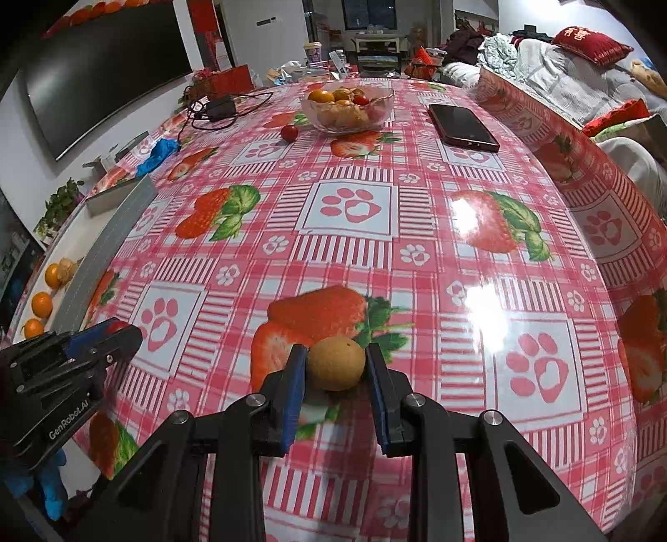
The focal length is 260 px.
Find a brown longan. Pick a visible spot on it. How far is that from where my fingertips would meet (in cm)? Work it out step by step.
Where the fingertips would meet: pixel (338, 355), depth: about 12.9 cm
Brown longan: pixel (336, 364), depth: about 10.4 cm
Ahead = object depth - fingertip depth = 10.4 - 12.9 = -2.5 cm
Right of the fingertips: about -0.1 cm
Down from the fingertips: about -0.4 cm
Distance = sqrt(ahead^2 + right^2 + down^2) = sqrt((-2.5)^2 + (-0.1)^2 + (-0.4)^2) = 2.5 cm
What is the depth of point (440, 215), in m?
0.18
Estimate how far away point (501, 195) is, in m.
0.19
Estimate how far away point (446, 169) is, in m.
0.22
